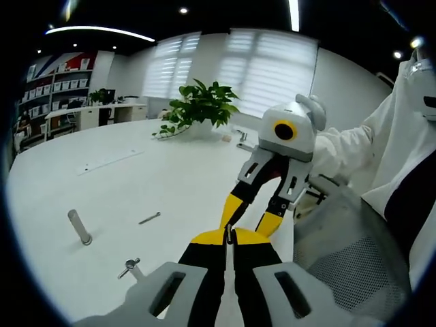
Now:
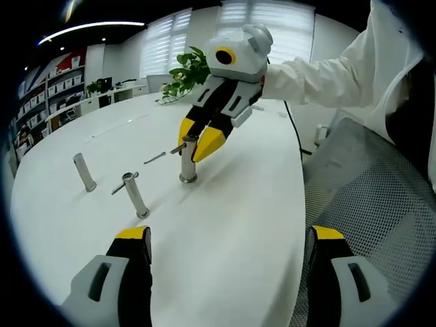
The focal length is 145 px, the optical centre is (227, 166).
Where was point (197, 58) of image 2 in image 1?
[199, 92]
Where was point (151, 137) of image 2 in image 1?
[147, 186]
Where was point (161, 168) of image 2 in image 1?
[158, 231]
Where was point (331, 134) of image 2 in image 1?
[327, 198]
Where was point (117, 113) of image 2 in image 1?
[114, 140]
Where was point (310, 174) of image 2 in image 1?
[300, 235]
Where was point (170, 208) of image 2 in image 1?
hidden
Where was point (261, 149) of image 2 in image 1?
[256, 210]
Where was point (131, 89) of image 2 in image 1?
[132, 107]
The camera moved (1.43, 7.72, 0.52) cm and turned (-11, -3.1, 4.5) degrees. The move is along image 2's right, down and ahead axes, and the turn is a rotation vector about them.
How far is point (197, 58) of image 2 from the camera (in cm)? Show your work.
Match in image 1: (199, 92)
Lens distortion: too large to triangulate
Estimated depth ~ 67.4 cm
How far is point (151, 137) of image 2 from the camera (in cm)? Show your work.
Match in image 1: (147, 186)
Lens distortion: too large to triangulate
Estimated depth ~ 33.6 cm
